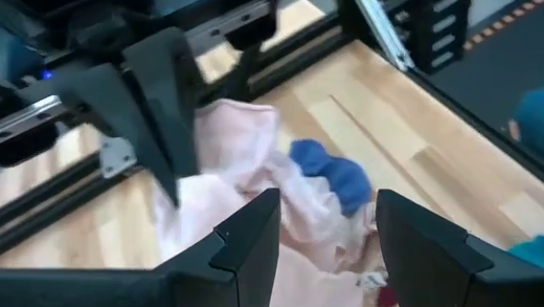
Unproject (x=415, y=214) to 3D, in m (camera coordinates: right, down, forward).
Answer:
(0.036, 0.015, 0.081)

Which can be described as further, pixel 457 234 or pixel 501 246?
pixel 501 246

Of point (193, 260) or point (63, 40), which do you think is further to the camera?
point (63, 40)

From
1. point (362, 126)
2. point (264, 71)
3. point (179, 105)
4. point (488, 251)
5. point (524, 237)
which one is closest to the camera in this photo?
point (488, 251)

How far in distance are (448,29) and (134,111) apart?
1.991 feet

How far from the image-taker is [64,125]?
0.213 m

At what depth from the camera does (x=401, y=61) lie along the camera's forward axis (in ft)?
1.525

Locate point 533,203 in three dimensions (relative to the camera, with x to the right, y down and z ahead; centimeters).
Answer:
(26.0, 5.0, 31.6)

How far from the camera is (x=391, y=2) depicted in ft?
1.751

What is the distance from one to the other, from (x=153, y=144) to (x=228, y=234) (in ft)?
0.365

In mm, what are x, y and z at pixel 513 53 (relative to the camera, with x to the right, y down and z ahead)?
(1033, -426, 1349)

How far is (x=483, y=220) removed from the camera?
0.324 m

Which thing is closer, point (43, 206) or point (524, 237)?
point (524, 237)

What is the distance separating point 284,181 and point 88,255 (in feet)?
1.286

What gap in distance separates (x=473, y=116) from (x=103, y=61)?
0.392 meters

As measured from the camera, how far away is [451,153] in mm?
374

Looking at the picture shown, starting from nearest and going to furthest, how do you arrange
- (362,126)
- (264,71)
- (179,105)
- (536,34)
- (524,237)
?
(179,105) < (524,237) < (362,126) < (264,71) < (536,34)

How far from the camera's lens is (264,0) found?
197 mm

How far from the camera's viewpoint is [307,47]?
1.781 ft

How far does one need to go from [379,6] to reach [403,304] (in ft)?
1.517

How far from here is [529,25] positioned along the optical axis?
1.401m

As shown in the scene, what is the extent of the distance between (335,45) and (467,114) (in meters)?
0.227

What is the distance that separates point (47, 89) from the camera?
0.623 feet
